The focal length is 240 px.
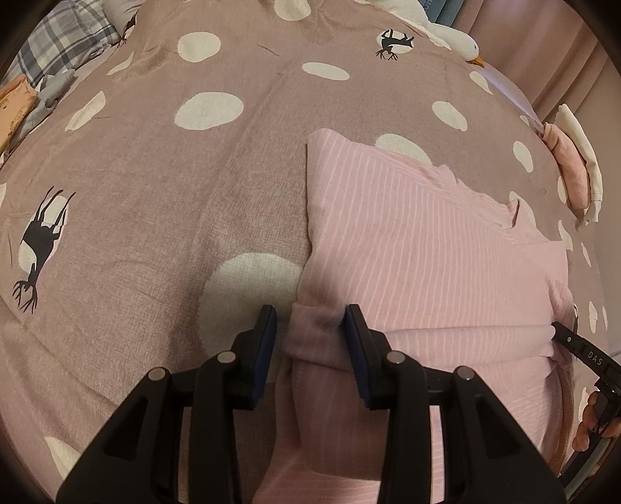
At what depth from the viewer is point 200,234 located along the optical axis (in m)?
0.126

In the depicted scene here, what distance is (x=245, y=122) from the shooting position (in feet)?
0.587

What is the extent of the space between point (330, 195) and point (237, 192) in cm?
5.9

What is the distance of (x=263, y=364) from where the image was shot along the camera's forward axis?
80 millimetres

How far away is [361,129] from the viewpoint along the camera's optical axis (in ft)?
0.682

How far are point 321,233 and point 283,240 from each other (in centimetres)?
2.2

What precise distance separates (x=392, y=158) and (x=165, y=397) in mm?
224

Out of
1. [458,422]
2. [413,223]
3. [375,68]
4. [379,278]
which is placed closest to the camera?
[458,422]

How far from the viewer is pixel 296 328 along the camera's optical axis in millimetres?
109

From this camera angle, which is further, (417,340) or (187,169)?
(187,169)

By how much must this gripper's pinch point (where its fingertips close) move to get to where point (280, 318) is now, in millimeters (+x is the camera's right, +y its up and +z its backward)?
(-15, 2, 14)

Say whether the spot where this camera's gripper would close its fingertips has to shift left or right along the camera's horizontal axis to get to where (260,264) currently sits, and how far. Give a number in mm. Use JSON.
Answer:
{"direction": "left", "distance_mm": 27}

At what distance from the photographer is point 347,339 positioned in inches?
3.98

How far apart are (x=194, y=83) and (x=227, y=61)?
0.073 metres

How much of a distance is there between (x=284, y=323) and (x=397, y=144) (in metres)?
0.201

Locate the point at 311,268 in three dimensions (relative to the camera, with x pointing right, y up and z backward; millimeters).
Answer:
(0, -8, -124)

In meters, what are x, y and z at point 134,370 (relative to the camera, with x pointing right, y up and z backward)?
(-0.089, -0.059, -0.084)

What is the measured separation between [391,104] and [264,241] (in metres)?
0.255

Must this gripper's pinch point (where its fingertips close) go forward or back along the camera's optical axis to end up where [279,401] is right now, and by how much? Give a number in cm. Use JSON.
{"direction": "back", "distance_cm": 3.3}

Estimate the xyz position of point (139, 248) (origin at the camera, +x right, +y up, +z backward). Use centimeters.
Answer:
(-10.1, 0.3, -11.3)

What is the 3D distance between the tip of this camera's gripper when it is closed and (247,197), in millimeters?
82

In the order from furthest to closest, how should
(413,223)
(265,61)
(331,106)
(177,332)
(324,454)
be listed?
(265,61) > (331,106) > (413,223) > (177,332) > (324,454)

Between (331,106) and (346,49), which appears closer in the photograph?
(331,106)

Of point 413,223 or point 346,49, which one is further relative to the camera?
point 346,49

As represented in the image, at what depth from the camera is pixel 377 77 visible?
0.276 metres

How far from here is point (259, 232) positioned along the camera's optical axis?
135 mm

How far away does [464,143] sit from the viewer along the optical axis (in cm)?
25.8
